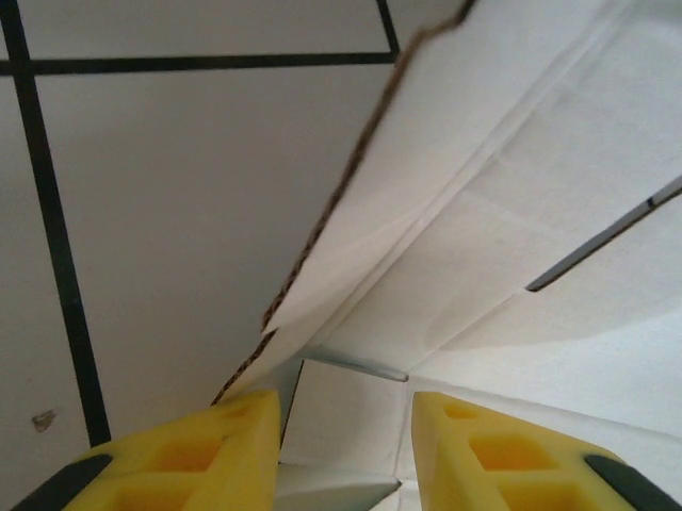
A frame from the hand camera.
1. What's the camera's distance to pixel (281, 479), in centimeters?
10.0 cm
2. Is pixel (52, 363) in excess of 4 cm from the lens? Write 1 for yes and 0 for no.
1
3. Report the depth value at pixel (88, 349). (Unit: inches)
3.5 in
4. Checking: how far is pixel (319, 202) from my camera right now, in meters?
0.114 m
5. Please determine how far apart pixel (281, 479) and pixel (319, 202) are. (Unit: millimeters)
70 mm
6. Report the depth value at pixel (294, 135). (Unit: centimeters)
11.5 cm
